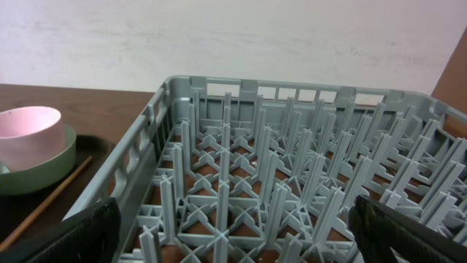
To be level with the mint-green bowl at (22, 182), the gripper must still advance 154 millimetres.
Compared with the jaws, the mint-green bowl is off to the left.
